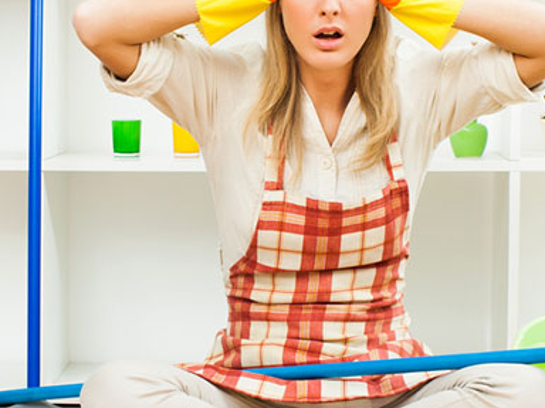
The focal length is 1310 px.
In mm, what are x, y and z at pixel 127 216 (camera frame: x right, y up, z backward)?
(-300, -25, -2698)

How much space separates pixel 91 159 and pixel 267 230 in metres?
0.64

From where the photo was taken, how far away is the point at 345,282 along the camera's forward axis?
76.4 inches

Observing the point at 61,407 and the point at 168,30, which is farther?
the point at 61,407

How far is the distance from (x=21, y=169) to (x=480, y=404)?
990mm

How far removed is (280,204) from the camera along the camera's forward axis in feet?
6.23

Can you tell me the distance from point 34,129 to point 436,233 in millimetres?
869

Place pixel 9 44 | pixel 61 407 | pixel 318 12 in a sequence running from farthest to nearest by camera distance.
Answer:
pixel 9 44
pixel 61 407
pixel 318 12

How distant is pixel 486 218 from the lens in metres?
2.68

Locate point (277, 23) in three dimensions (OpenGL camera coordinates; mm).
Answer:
(7, 264, -1912)

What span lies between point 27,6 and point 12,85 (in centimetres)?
16

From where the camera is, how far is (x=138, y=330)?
2716 mm

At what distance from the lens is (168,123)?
268 cm

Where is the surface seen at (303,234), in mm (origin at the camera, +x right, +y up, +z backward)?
(44, -44, -1904)

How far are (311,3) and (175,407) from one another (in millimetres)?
590

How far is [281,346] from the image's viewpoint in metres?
1.92

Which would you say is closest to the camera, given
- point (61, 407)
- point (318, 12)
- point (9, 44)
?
point (318, 12)

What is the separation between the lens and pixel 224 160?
76.1 inches

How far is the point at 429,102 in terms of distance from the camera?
1.96 m

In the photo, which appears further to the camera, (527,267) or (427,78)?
(527,267)

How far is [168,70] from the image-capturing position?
73.7 inches

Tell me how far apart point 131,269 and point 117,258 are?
0.12ft

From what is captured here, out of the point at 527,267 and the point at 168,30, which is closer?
the point at 168,30
